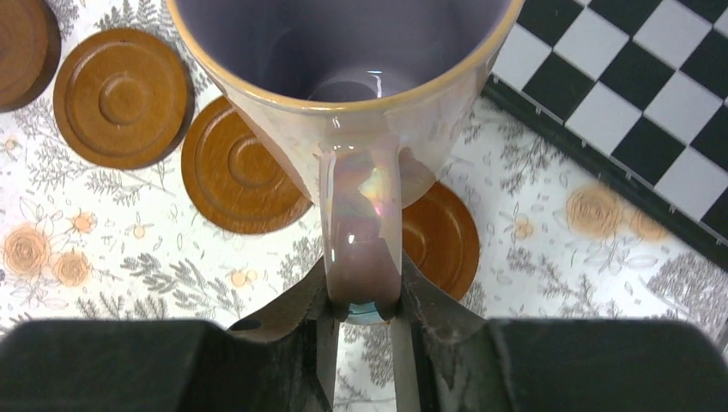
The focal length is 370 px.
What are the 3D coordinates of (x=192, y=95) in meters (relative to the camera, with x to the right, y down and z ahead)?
(-0.136, -0.089, 0.287)

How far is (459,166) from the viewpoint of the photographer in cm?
27.4

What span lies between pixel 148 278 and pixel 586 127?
0.341 m

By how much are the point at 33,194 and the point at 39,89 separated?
8.5cm

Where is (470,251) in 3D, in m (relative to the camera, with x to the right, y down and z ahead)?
(0.074, 0.030, 0.265)

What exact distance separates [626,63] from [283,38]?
23.0 cm

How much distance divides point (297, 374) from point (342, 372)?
0.235 metres

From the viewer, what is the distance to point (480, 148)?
27.3 centimetres

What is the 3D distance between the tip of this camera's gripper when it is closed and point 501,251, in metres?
0.157

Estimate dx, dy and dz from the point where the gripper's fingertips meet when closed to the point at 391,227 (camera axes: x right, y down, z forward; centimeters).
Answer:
(0.7, -1.4, -5.0)

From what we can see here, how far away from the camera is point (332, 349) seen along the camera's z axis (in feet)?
0.382

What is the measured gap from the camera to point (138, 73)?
0.286 m

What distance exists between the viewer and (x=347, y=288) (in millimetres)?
104

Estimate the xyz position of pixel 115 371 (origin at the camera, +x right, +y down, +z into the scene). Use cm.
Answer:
(-2.1, 1.4, 3.1)

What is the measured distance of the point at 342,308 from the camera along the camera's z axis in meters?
0.108

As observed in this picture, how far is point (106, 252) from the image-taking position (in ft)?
0.963

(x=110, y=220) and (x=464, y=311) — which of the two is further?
(x=110, y=220)

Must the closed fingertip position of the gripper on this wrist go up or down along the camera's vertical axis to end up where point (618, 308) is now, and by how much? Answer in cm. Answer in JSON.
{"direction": "down", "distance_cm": 5.2}

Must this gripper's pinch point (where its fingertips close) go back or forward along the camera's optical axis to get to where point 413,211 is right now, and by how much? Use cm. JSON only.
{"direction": "forward", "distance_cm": 12.2}

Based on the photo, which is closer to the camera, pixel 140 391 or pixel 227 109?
pixel 140 391

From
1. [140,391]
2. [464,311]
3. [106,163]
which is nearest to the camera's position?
[140,391]

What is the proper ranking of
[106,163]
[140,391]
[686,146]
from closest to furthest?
[140,391] → [686,146] → [106,163]

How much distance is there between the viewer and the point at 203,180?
0.915ft

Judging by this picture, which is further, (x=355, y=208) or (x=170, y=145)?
(x=170, y=145)

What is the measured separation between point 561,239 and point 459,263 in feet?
0.249

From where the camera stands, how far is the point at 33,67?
28.9cm

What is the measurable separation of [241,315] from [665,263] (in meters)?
0.313
